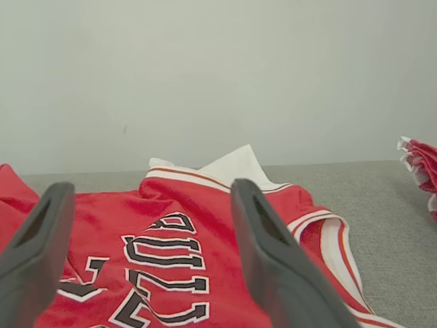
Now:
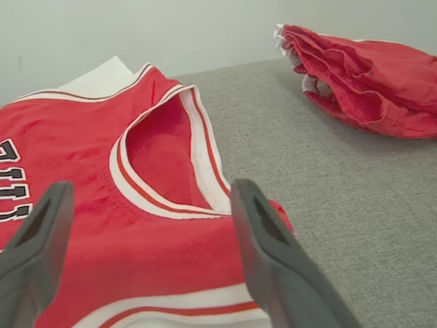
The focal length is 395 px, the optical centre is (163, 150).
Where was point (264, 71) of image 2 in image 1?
[378, 177]
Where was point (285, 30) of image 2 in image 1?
[413, 145]
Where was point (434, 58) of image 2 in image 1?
out of view
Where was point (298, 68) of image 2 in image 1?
[424, 186]
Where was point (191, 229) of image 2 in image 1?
out of view
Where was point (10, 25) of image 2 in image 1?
[123, 96]
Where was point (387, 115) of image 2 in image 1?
out of view
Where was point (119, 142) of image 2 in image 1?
hidden
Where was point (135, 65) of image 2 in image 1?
[233, 144]
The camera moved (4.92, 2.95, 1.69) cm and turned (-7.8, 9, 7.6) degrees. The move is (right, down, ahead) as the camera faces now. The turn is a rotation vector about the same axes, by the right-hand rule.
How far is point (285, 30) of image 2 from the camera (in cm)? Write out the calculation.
Match in image 1: (413, 145)
Lens distortion: small
Corrected for the turn = (413, 145) rotated by (7.8, -9, -7.6) degrees = (331, 66)
Disparity in x = 331 − 285 = 46 px
Pixels from centre = 331 − 163 = 168 px
Depth = (focal length × move right − pixels from centre × move ahead) / disparity = (395 × 4.92 − 168 × 1.69) / 46 = (1943.4 − 283.92) / 46 = 1659.48 / 46 = 36.1 cm
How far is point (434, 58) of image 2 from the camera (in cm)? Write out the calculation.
Match in image 1: out of view, so can't triangulate
Depth ≈ 35.6 cm
